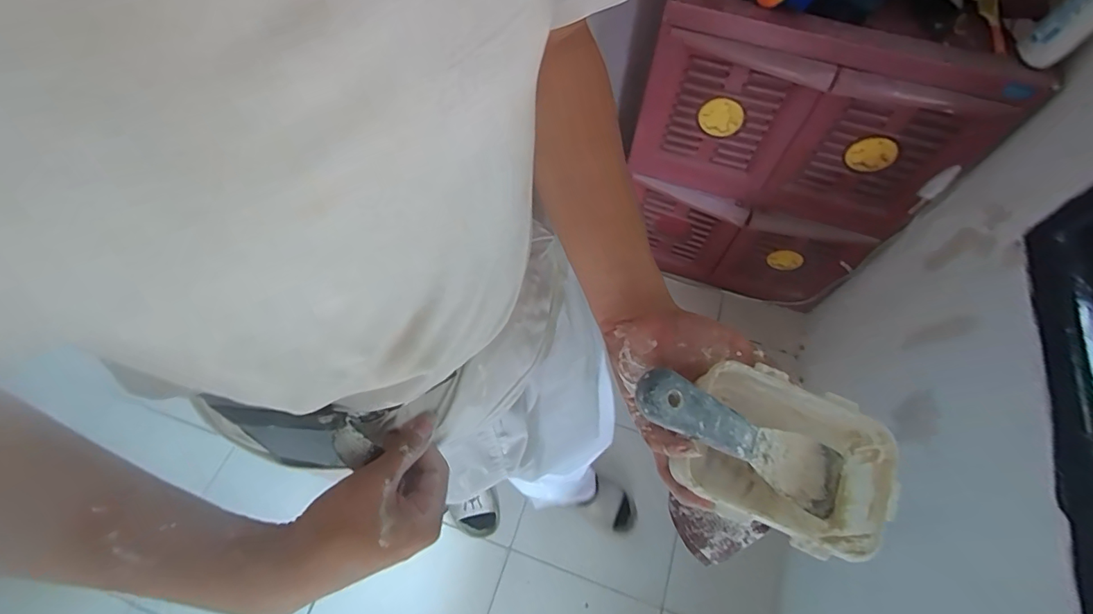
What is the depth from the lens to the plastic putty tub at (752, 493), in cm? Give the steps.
Opposite edges: (672, 457), (880, 545)
Actual size across the view ≈ 16.0 cm
Size in pixels = √((880 − 672)² + (545 − 457)²) = 226 px
Focal length ≈ 480 px
Depth = focal length × actual size ÷ size in pixels = 480 × 16.0 ÷ 226 = 34.0 cm
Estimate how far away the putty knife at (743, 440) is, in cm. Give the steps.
Opposite edges: (637, 381), (835, 494)
Actual size across the view ≈ 15.4 cm
Size in pixels = √((835 − 637)² + (494 − 381)²) = 228 px
Depth = focal length × actual size ÷ size in pixels = 480 × 15.4 ÷ 228 = 32.4 cm
